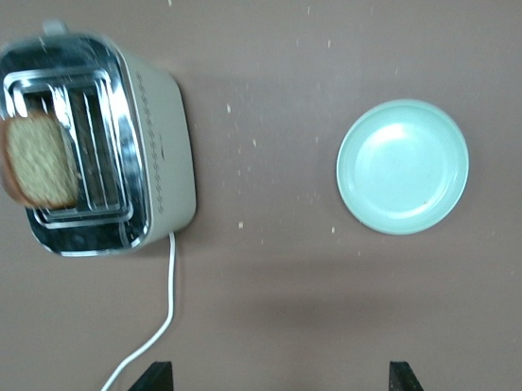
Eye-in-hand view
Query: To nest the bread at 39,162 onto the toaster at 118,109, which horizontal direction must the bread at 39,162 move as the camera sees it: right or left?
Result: right
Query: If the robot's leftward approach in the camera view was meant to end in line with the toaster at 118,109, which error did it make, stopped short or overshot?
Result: stopped short
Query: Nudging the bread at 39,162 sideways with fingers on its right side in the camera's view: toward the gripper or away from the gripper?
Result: away from the gripper
